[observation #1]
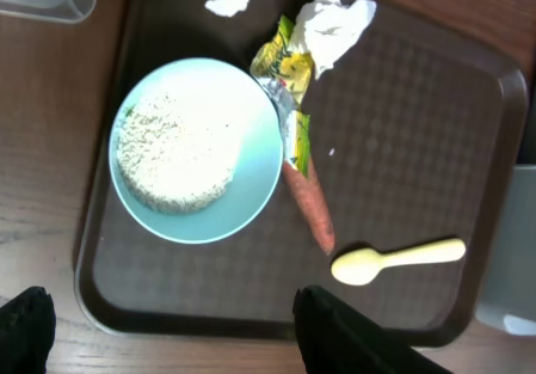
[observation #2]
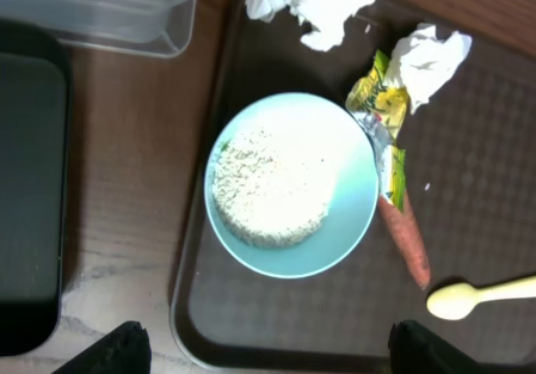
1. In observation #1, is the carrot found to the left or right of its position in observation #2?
Left
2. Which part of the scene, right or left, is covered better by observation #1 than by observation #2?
Right
